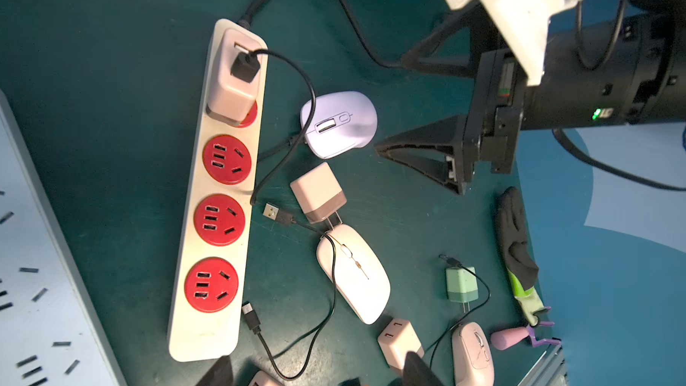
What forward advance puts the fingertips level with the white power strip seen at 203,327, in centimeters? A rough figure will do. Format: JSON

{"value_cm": 6}

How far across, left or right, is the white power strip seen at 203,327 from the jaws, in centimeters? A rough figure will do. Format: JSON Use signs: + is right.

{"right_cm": -8}

